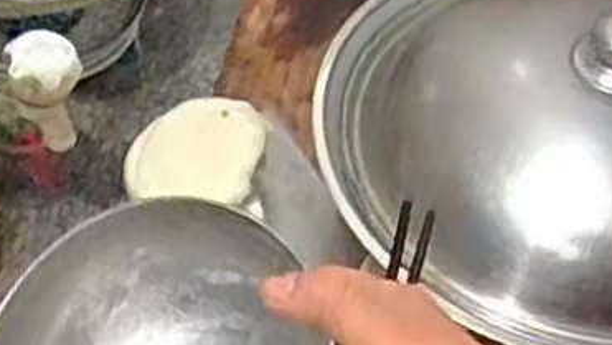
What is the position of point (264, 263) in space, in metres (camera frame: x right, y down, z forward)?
(-0.018, 0.040, 0.482)

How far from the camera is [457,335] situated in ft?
1.396

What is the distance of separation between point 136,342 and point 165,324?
0.015 m

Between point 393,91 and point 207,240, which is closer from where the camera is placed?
point 207,240

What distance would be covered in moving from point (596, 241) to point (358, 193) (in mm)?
145

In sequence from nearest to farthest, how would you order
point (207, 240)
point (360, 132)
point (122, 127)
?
1. point (207, 240)
2. point (360, 132)
3. point (122, 127)

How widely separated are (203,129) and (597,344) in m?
0.292

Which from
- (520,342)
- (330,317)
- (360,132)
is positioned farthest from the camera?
(360,132)

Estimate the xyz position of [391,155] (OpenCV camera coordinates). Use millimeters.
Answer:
(54, -10, 691)

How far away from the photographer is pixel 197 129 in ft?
2.422

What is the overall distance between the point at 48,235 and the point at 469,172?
1.101 ft

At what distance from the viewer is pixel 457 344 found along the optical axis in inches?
16.62

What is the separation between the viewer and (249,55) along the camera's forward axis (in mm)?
908

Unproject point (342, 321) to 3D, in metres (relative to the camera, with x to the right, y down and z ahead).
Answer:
(0.014, 0.056, 0.412)

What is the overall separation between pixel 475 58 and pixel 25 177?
348 mm

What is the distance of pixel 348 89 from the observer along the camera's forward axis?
2.421ft

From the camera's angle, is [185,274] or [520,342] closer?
[185,274]

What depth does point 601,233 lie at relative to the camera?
64.7 centimetres

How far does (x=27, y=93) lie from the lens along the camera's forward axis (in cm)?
68.1

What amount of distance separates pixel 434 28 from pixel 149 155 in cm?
21.5

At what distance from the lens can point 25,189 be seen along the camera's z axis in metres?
0.827

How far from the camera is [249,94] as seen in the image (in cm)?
88.4
